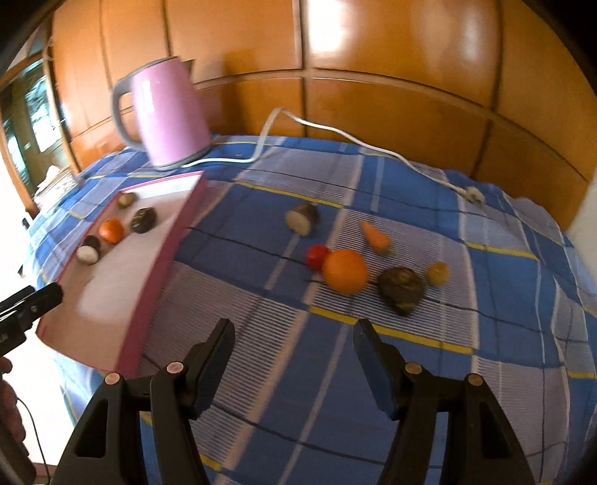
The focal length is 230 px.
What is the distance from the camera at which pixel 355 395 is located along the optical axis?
14.3 centimetres

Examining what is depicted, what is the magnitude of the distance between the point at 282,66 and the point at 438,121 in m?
0.33

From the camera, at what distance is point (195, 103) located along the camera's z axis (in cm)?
34.6

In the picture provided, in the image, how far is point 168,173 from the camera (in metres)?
0.39

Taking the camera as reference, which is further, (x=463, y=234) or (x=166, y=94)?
(x=166, y=94)

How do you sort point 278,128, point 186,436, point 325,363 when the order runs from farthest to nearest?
point 278,128 → point 325,363 → point 186,436

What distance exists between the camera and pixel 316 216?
9.77 inches

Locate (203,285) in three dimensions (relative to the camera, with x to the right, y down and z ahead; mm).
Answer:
(-88, 25, 212)

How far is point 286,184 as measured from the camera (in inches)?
12.77

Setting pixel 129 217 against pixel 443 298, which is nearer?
pixel 443 298

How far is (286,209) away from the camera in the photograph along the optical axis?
0.943 ft

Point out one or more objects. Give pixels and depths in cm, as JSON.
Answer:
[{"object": "cloth", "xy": [261, 178], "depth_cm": 33.7}, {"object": "dark fruit", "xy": [401, 290], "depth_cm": 17.8}, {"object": "orange", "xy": [344, 271], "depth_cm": 18.7}, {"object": "tomato", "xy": [316, 257], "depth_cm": 21.5}]

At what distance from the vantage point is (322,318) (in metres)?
0.19

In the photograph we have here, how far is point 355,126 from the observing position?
40.1 cm

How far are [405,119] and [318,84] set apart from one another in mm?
187

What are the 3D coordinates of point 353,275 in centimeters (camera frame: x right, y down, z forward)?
(4.9, 1.3, 18.6)

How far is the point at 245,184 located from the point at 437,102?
389 millimetres

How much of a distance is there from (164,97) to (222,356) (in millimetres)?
451
